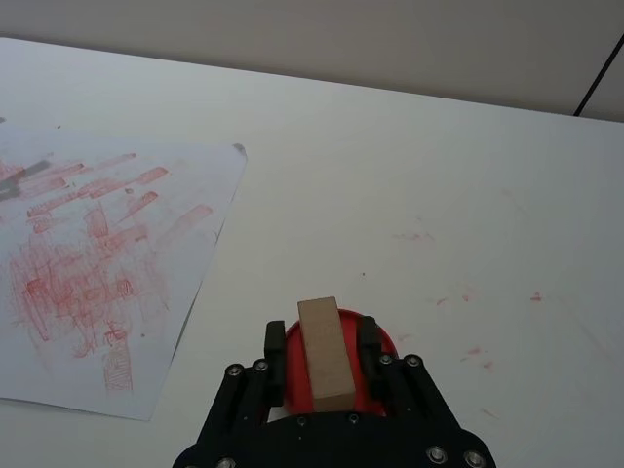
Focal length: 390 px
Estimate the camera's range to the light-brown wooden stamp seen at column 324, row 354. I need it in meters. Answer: Around 0.161 meters.
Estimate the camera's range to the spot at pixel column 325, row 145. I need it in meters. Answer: Around 0.326 meters.
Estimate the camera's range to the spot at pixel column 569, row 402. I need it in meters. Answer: Around 0.200 meters.
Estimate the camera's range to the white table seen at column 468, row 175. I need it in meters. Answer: Around 0.308 meters.
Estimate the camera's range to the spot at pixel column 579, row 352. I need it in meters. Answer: Around 0.217 meters.
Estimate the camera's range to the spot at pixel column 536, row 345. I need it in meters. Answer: Around 0.219 meters.
